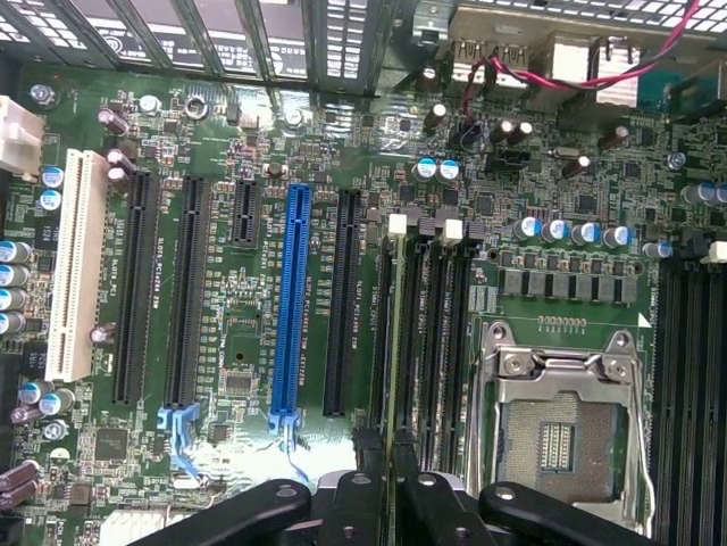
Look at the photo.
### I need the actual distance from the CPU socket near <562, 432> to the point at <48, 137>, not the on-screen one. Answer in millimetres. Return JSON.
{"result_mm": 245}

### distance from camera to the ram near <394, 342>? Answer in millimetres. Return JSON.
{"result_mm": 176}

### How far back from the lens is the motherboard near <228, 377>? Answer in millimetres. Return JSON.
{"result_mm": 181}

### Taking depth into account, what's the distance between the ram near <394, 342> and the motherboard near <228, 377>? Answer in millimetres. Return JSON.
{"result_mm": 69}

